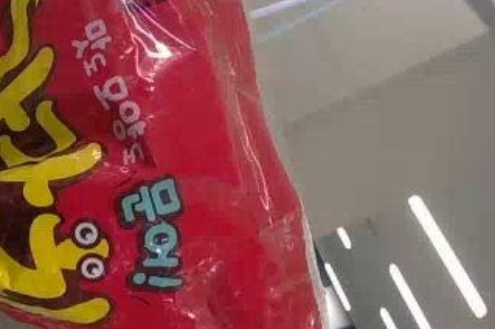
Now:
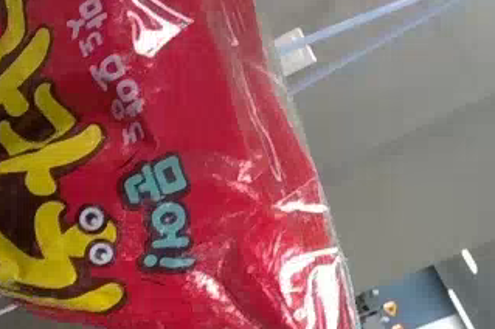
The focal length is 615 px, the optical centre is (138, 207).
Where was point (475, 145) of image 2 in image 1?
[340, 138]
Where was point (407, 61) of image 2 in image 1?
[283, 59]
